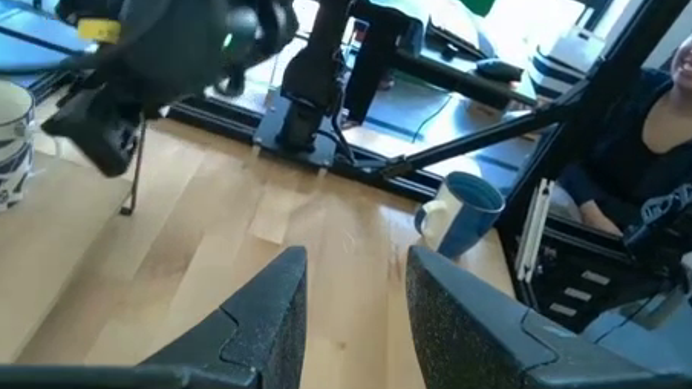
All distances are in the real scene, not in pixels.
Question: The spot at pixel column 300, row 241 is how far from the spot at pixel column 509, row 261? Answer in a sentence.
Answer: The spot at pixel column 509, row 261 and the spot at pixel column 300, row 241 are 0.334 m apart.

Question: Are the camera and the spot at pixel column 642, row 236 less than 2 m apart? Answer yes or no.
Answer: Yes

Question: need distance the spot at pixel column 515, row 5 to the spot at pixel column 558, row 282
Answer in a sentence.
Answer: The spot at pixel column 515, row 5 and the spot at pixel column 558, row 282 sit about 3.011 m from each other.

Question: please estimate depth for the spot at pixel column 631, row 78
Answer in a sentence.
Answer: The distance from the camera to the spot at pixel column 631, row 78 is 0.655 m.

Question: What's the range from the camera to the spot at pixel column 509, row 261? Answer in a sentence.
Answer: In this image, the depth of the spot at pixel column 509, row 261 is roughly 0.770 m.

